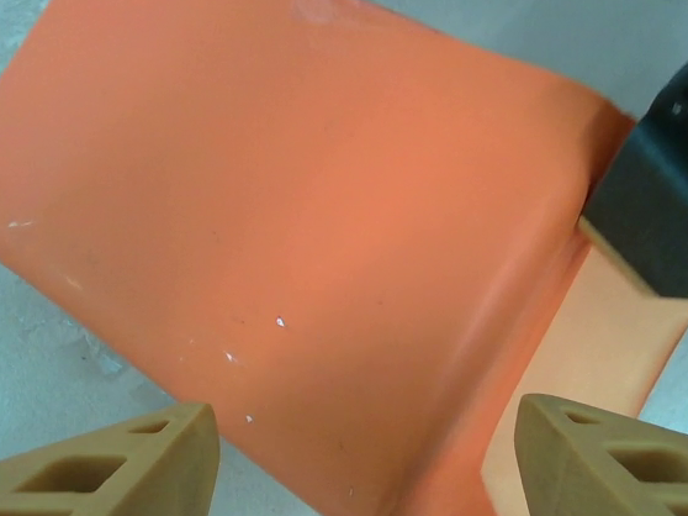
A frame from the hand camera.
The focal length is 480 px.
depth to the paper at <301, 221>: 0.150m
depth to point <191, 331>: 0.147m
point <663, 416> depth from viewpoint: 0.188m
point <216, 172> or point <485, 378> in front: point <485, 378>
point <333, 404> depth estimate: 0.136m
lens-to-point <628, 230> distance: 0.142m
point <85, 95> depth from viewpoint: 0.173m
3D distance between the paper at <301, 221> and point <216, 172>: 0.034m
